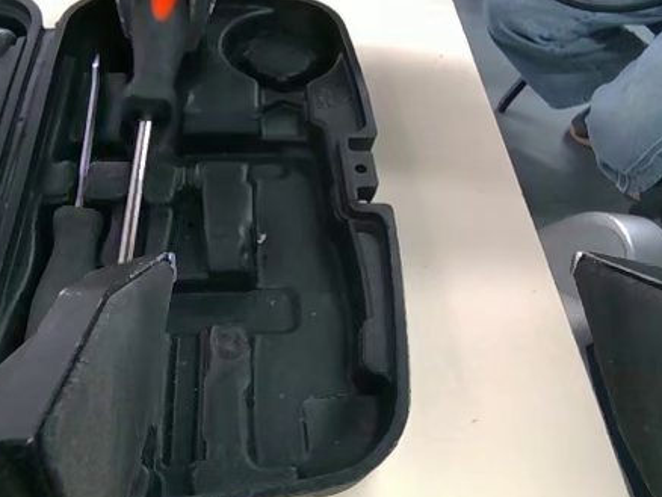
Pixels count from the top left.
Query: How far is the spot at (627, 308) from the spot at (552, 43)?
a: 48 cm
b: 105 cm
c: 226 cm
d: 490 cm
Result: b
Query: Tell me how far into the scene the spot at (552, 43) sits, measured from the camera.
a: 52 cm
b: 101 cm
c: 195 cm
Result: b
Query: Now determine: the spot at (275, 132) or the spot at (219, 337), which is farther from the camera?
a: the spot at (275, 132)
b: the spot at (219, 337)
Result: a
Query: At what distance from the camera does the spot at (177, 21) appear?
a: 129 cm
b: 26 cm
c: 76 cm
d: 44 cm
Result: b
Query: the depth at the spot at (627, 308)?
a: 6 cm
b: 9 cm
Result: b
